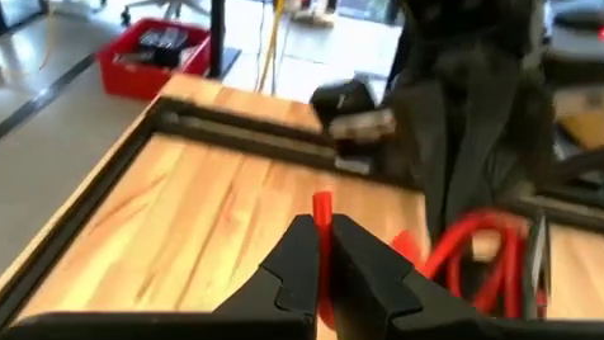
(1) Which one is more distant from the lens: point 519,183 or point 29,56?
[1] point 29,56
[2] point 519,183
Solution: 1
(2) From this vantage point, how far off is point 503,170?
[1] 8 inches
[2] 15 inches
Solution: 1
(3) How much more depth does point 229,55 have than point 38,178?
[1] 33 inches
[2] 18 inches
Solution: 1
